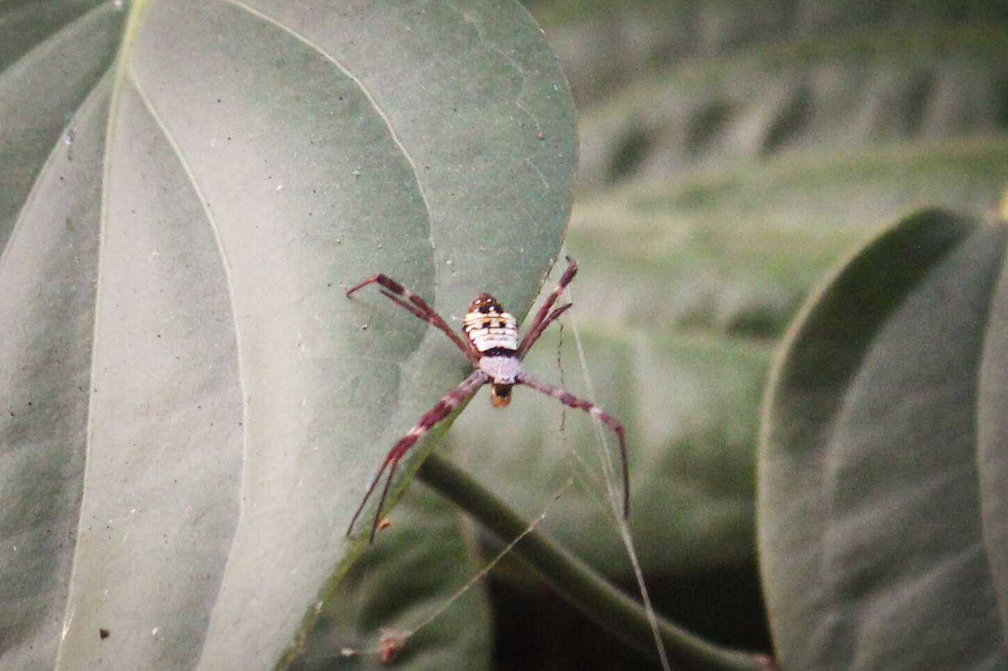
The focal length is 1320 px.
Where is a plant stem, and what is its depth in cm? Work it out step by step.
Position in the image: (581, 578)
Edge pixels: (421, 469), (769, 669)
Apparent size = √((769 − 421)² + (669 − 469)²) = 401 px
True size ≈ 4.5 cm
Distance = focal length × true size ÷ apparent size = 1320 × 4.5 ÷ 401 = 14.8 cm
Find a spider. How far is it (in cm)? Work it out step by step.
Position in the image: (490, 370)
Edge pixels: (371, 480), (572, 303)
Apparent size = √((572 − 371)² + (480 − 303)²) = 268 px
True size ≈ 3.0 cm
Distance = focal length × true size ÷ apparent size = 1320 × 3.0 ÷ 268 = 14.8 cm
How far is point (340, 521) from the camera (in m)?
0.11
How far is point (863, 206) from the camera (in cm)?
22.2
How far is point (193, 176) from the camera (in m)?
0.13
